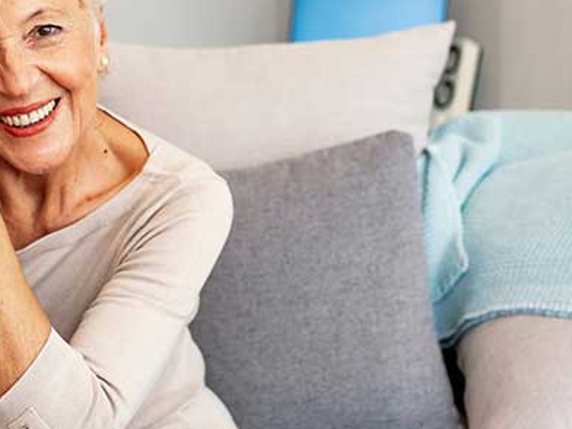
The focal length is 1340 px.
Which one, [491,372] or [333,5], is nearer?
[491,372]

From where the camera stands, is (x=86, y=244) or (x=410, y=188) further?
(x=410, y=188)

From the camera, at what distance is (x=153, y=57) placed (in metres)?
2.01

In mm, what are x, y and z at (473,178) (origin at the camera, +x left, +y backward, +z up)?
(-281, -2033, 54)

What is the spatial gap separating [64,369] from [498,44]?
7.88 ft

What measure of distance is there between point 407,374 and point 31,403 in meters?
0.65

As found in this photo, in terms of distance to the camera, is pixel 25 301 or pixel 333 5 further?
pixel 333 5

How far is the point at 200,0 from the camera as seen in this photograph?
13.4 ft

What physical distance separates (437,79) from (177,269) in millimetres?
800

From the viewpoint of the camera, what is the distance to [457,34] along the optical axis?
143 inches

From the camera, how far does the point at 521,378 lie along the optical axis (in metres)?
1.74

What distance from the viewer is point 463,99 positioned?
135 inches

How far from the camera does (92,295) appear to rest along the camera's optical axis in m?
1.52

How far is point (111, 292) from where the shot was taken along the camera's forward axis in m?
1.41

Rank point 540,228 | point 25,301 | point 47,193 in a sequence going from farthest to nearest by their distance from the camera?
point 540,228 → point 47,193 → point 25,301

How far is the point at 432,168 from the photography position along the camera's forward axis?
1.99 meters

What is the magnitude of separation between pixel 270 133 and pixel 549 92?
1579 millimetres

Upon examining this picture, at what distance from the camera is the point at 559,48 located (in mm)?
3346

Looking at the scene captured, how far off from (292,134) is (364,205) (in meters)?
0.20

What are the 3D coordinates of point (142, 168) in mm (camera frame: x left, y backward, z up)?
(172, -1592, 55)

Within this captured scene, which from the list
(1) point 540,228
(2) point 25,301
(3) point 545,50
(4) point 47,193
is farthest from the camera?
(3) point 545,50

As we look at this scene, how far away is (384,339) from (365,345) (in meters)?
0.03

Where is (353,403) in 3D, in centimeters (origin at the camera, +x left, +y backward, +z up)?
(-9, -178, -25)
